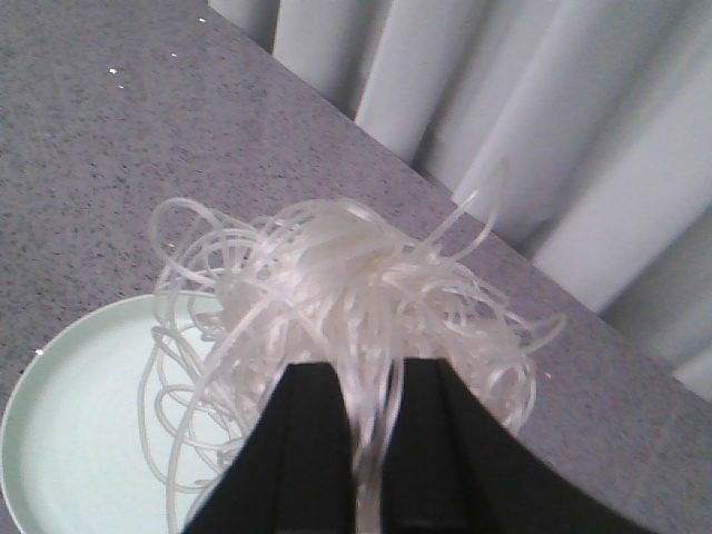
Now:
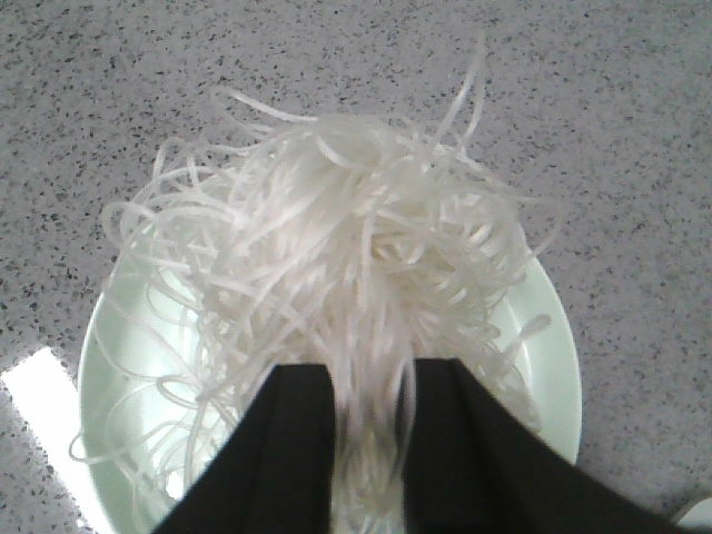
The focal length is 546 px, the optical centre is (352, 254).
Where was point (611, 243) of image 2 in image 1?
hidden
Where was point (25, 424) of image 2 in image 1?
out of view
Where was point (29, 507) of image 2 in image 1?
out of view
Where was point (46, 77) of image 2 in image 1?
out of view
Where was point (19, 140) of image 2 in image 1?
out of view
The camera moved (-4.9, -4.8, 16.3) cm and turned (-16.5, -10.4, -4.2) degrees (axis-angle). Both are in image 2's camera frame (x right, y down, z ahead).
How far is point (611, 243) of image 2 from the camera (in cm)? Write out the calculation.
In image 1: hidden, so can't triangulate
Depth by eye ≈ 26.3 cm
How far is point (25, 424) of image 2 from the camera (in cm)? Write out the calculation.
In image 1: out of view, so can't triangulate
Depth by eye ≈ 20.1 cm
